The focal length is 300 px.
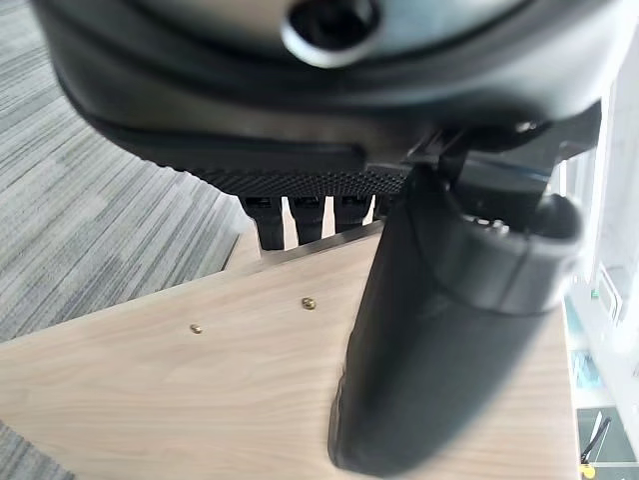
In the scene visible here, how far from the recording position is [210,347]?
0.145 metres

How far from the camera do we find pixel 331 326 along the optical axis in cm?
12.7

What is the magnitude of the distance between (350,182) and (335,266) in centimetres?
3.7

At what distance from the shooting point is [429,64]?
0.140 feet

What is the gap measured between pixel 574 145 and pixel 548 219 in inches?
0.61

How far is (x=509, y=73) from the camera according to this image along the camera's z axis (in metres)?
0.049

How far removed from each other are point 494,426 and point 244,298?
0.129 meters

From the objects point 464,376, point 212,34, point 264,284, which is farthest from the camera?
point 264,284

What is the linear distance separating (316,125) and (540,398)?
0.150m

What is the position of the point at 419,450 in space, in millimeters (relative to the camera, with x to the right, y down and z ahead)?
(22, 50, 76)

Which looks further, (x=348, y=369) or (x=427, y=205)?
(x=348, y=369)

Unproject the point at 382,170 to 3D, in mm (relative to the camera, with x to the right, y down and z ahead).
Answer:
(12, -20, 73)

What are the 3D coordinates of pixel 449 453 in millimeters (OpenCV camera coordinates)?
(62, 108, 162)

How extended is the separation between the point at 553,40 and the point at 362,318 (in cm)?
6.5

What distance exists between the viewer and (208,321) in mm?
136

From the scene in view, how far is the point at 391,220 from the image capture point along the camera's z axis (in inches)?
2.52

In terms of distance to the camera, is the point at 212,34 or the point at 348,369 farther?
the point at 348,369

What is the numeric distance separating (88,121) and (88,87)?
1.7 centimetres

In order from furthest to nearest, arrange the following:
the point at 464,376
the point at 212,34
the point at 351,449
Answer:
the point at 351,449, the point at 464,376, the point at 212,34

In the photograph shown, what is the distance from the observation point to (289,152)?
0.057 m

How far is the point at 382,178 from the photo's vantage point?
0.256 ft

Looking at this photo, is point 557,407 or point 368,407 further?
point 557,407

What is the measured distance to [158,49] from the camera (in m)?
0.040
